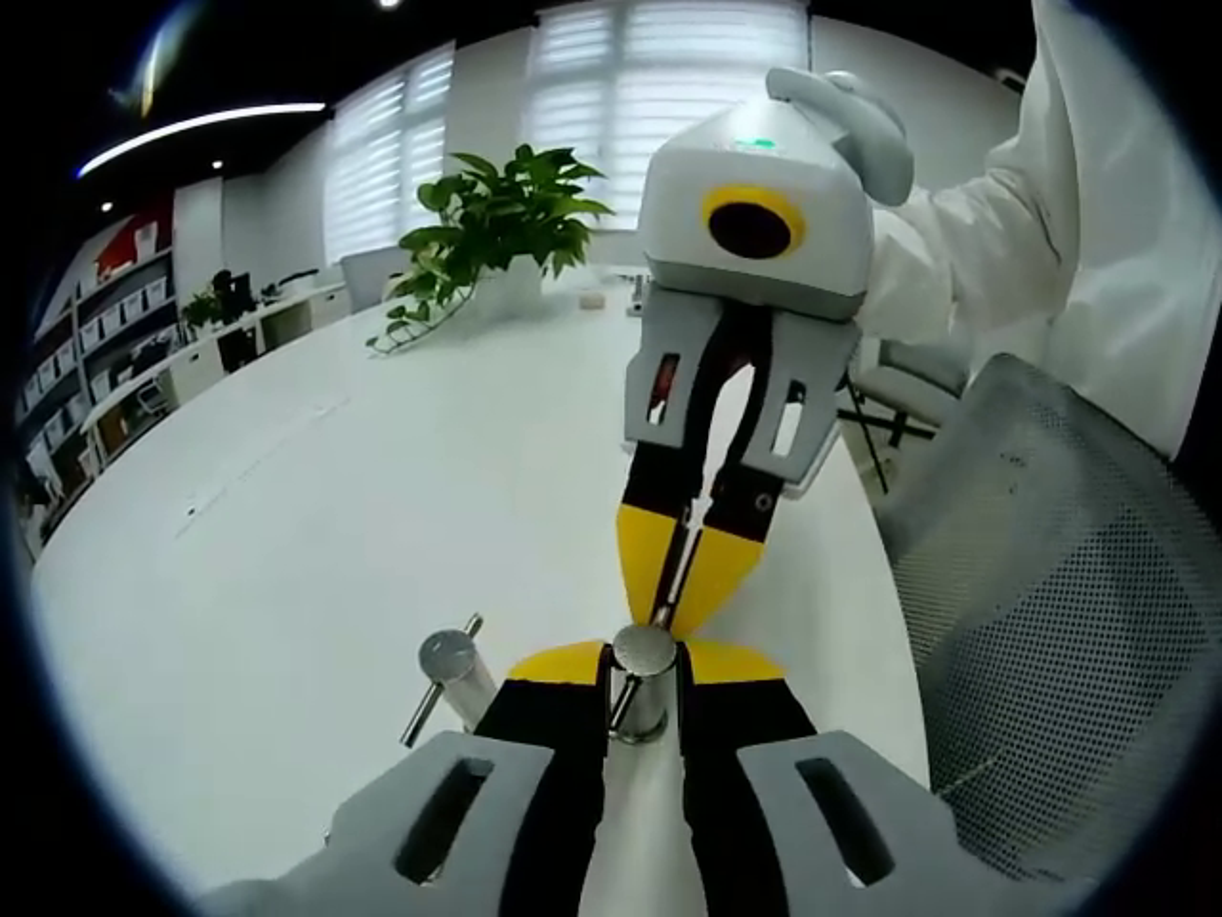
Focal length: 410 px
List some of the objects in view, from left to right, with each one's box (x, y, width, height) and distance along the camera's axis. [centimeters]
gray mesh chair: [340, 246, 69, 67]; 117.4 cm
green potted plant: [367, 143, 246, 210]; 60.3 cm
gray mesh chair: [838, 340, 132, 107]; 165.5 cm

